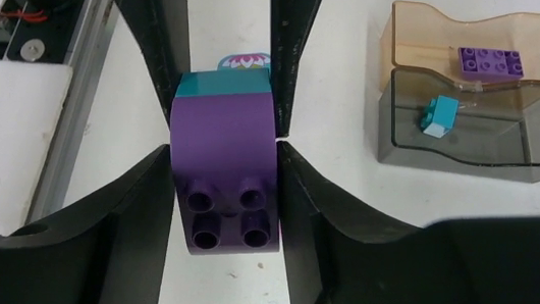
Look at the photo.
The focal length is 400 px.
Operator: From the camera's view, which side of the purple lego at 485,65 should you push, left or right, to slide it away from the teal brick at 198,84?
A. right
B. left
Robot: B
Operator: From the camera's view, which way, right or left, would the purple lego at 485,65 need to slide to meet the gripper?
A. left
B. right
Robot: A
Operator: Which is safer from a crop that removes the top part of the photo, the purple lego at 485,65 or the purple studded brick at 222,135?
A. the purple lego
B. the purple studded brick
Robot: B
